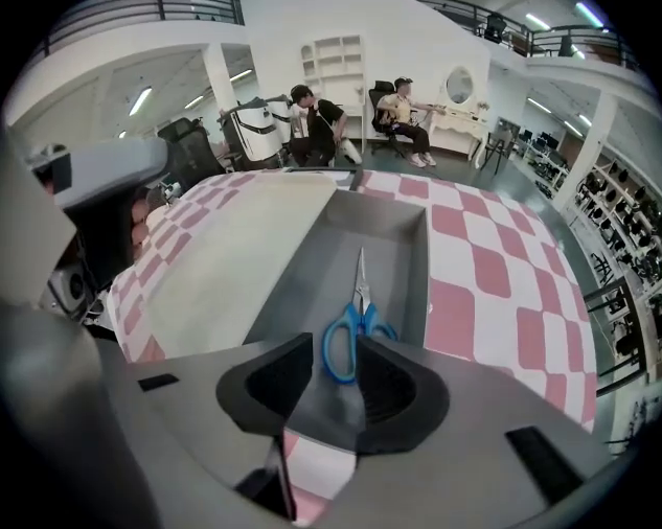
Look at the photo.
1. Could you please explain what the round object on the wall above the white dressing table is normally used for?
A mirror is normally used for looking at one's reflection.
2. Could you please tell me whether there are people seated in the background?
Yes, there are.
3. Check if the blue scissors near (361, 294) is closer to camera than pixel (248, 152). (Y/N)
Y
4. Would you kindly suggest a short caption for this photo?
Gripper above an open box on a checkered table
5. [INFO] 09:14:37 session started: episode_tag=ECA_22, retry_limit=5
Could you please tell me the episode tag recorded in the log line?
ECA_22
